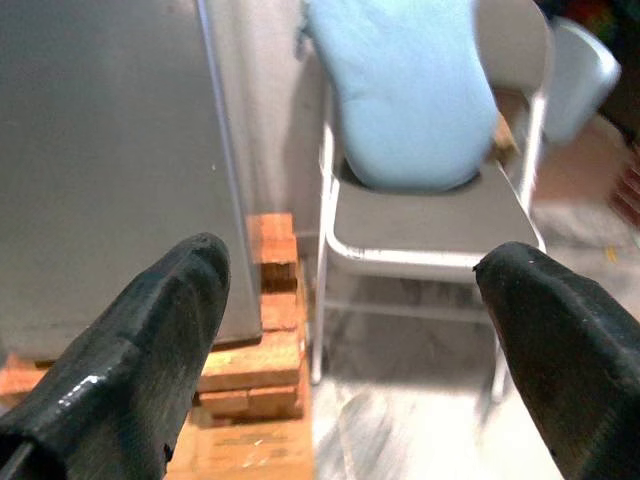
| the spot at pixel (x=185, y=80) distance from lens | 46.3cm |
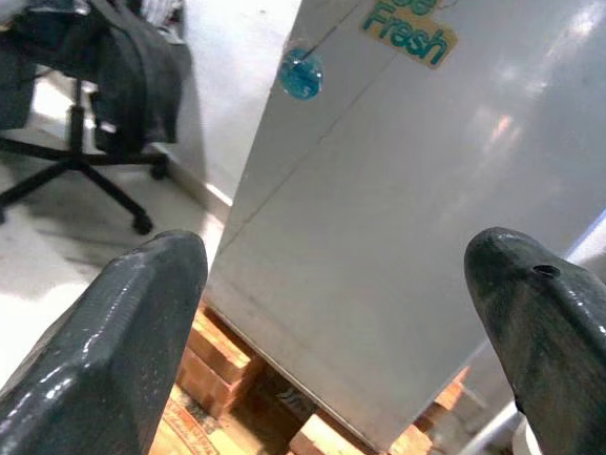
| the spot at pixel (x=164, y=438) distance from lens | 79.5cm |
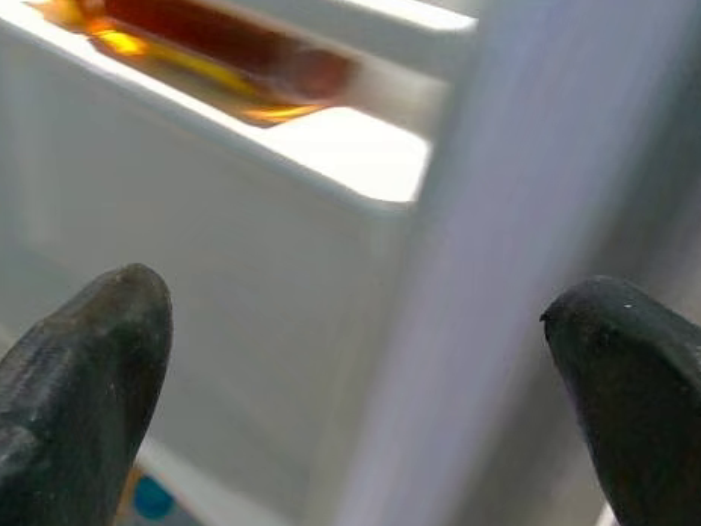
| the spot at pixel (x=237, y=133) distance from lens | 18.7cm |
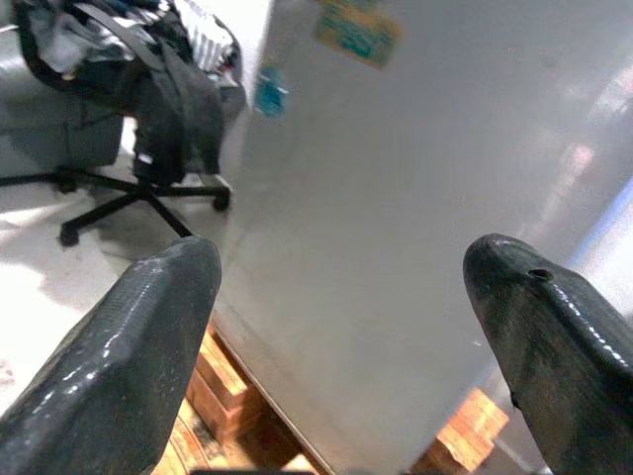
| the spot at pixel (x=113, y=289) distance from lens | 7.0cm |
